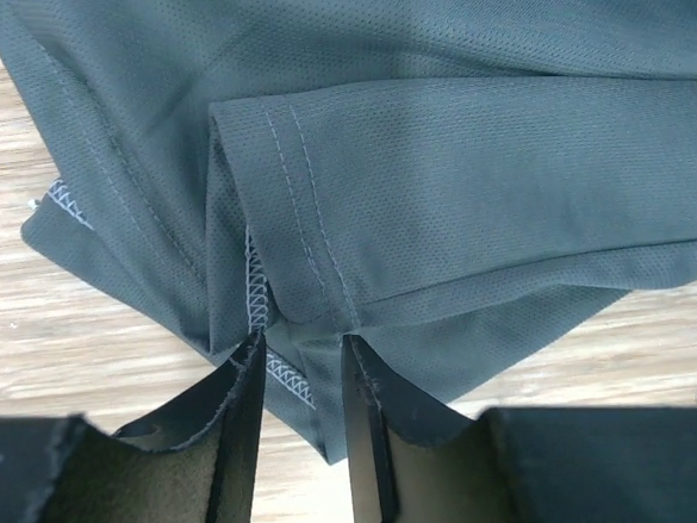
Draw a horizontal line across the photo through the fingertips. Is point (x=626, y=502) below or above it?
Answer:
below
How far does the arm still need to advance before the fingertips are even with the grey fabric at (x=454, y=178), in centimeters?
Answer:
3.3 cm
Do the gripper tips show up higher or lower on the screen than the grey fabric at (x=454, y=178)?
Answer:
lower
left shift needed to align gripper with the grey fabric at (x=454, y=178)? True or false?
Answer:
false
